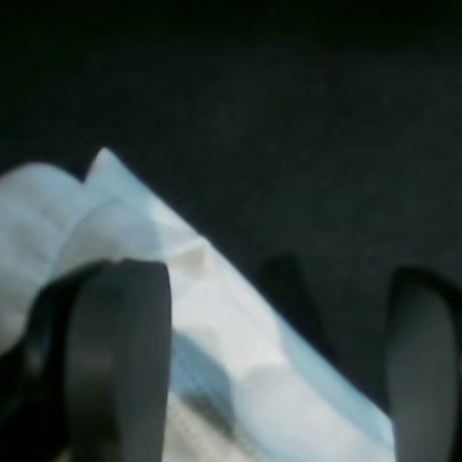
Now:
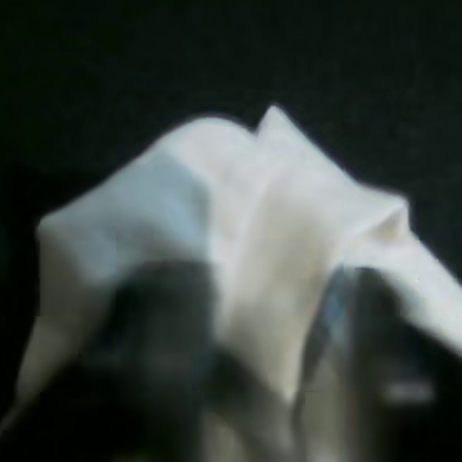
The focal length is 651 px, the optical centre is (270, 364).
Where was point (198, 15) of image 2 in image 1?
[46, 74]
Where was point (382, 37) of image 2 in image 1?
[208, 95]
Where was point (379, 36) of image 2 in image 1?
[206, 94]
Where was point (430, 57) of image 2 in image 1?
[251, 112]
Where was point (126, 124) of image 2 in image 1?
out of view
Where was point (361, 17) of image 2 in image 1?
[190, 77]
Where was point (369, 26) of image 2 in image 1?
[196, 85]
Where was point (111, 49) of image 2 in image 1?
out of view
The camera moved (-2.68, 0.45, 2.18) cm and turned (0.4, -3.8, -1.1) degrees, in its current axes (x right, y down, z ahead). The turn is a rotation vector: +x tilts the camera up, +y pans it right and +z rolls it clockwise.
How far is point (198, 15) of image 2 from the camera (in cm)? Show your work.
Match in image 1: (46, 74)
Lens distortion: small
With the camera's turn undone = (46, 74) rotated by (-0.4, 3.8, 1.1) degrees = (99, 81)
Disparity in x = 99 - 198 = -99 px
Pixels from centre = 99 - 270 = -171 px
Depth = (focal length × move right - pixels from centre × move ahead) / disparity = (651 × (-2.68) - (-171) × 2.18) / (-99) = (-1744.68 - (-372.78)) / (-99) = -1371.9 / (-99) = 13.9 cm
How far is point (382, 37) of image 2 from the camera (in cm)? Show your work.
Match in image 1: (208, 95)
Lens distortion: small
With the camera's turn undone = (208, 95) rotated by (-0.4, 3.8, 1.1) degrees = (257, 101)
Disparity in x = 257 - 382 = -125 px
Pixels from centre = 257 - 270 = -13 px
Depth = (focal length × move right - pixels from centre × move ahead) / disparity = (651 × (-2.68) - (-13) × 2.18) / (-125) = (-1744.68 - (-28.34)) / (-125) = -1716.34 / (-125) = 13.7 cm
